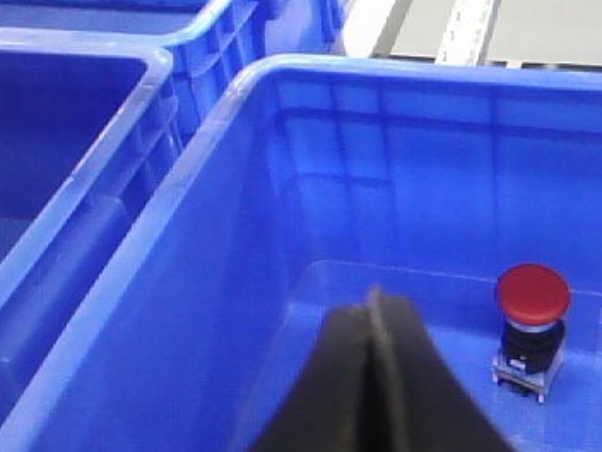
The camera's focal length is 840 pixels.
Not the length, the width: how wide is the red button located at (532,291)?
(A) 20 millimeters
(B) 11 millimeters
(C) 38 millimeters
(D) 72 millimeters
C

